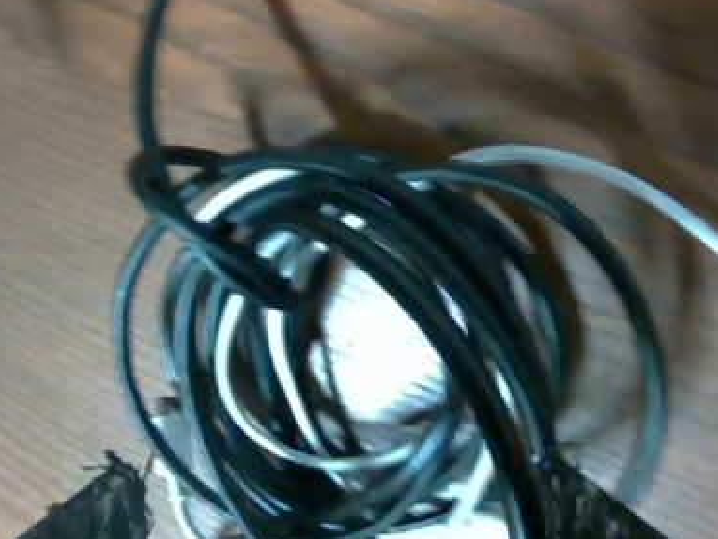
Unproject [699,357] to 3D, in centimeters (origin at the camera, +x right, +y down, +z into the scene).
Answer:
(7.5, 1.9, 14.0)

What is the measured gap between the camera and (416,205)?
5.43 inches

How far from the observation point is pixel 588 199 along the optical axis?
0.463 feet

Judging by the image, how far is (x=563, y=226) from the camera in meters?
0.142

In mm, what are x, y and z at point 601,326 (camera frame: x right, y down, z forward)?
(56, 13, 146)

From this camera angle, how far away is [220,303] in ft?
0.537

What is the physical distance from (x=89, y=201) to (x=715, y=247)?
0.550 ft

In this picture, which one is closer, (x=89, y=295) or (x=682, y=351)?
(x=682, y=351)

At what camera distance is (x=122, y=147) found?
0.593 feet

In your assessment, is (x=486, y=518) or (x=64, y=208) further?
(x=64, y=208)

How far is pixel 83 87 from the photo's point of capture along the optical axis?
0.592 ft

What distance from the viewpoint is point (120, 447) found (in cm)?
20.9

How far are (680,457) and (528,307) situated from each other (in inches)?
1.93

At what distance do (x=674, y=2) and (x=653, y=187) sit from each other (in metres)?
0.036

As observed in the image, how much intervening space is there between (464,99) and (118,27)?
0.099 meters

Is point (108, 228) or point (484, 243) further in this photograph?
point (108, 228)

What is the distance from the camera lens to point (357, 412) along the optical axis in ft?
0.566

